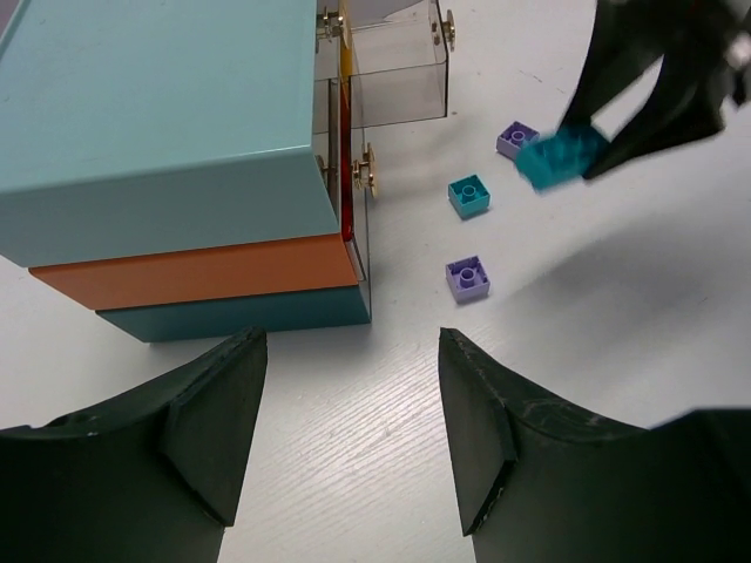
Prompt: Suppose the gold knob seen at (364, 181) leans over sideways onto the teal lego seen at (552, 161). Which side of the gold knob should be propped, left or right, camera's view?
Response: Right

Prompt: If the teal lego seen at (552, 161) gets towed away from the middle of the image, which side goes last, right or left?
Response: Left

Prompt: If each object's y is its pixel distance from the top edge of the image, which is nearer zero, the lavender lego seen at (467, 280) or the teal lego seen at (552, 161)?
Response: The teal lego

